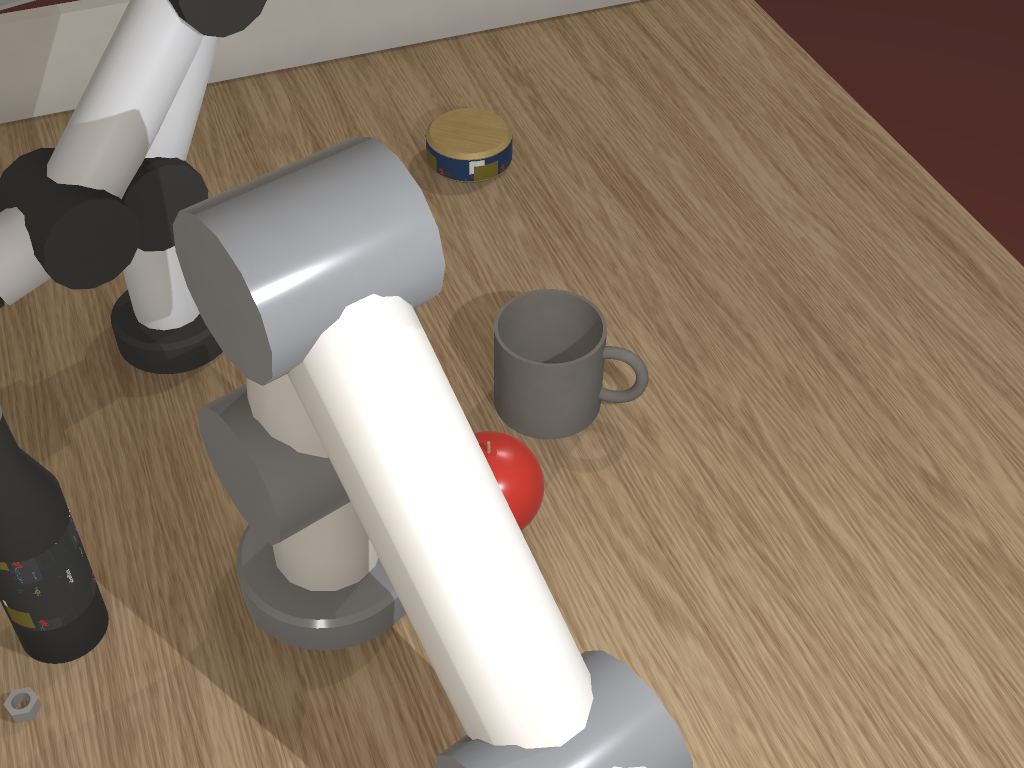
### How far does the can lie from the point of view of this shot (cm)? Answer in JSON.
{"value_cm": 123.6}

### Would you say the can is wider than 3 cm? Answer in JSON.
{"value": true}

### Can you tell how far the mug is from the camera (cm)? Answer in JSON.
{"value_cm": 97.6}

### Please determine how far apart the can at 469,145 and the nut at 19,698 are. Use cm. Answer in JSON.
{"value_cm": 65.1}

